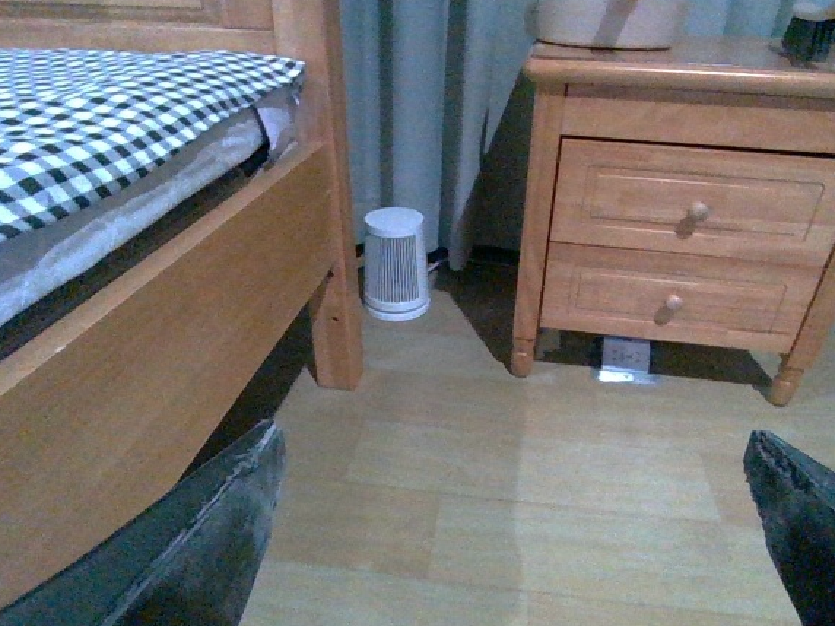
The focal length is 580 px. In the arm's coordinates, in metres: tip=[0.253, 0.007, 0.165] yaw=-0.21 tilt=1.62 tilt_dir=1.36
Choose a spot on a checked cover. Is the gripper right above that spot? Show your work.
Checked cover: at (114, 113)
Where the gripper would land: below the image
Error right in the image: about -0.246 m
Error up in the image: about 0.340 m
Image right, in the arm's axes = (cos(yaw), sin(yaw)) = (cos(-0.21), sin(-0.21)) = (0.978, -0.208)
Image up, in the arm's axes = (-sin(yaw), cos(yaw)) = (0.208, 0.978)
Move = error right * image right + error up * image up = -0.246 * (0.978, -0.208) + 0.340 * (0.208, 0.978) = (-0.170, 0.384) m
Goal = tip + move = (0.253, 0.007) + (-0.170, 0.384) = (0.083, 0.391) m
Length of the move = sqrt((-0.170)^2 + 0.384^2) = 0.420 m
Lined up (within 0.02 m)? 0.420 >= 0.02, so no
